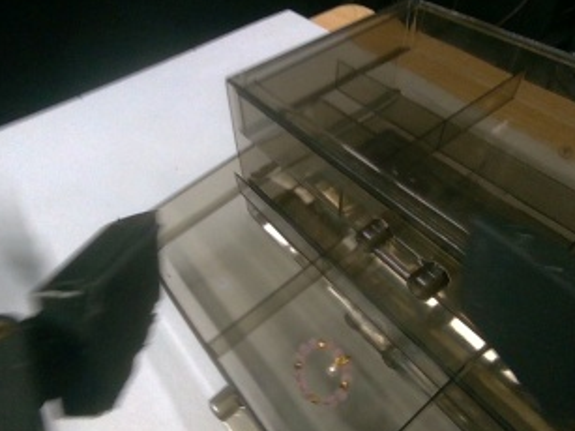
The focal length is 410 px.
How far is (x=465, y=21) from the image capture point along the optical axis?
226 mm

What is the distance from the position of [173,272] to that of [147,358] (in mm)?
54

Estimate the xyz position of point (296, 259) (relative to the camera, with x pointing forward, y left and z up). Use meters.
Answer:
(0.251, -0.006, -0.027)

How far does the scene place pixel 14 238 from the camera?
0.892ft

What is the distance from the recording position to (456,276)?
0.456 feet

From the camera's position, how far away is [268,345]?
0.218 m

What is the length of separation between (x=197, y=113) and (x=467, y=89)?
21.6 cm

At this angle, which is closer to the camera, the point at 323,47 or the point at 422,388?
the point at 422,388

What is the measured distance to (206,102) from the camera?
1.194 ft

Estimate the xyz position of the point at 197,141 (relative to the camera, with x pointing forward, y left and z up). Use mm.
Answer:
(329, 73, 60)

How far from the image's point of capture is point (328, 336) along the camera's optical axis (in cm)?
21.9

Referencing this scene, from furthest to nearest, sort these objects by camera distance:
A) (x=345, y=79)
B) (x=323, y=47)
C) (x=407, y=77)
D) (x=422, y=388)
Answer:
(x=407, y=77), (x=345, y=79), (x=323, y=47), (x=422, y=388)

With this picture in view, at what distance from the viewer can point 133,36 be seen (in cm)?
53.7

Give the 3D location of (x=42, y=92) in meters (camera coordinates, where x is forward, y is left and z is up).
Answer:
(0.488, 0.304, 0.152)

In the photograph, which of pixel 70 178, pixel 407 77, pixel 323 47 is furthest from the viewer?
pixel 70 178

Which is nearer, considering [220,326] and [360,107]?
[220,326]

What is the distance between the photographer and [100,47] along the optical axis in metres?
0.516

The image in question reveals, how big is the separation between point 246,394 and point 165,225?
9.6 centimetres

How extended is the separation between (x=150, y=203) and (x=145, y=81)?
0.544 ft

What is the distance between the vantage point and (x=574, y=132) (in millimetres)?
208

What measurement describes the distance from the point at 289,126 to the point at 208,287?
116 mm

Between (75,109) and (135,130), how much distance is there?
0.248 feet
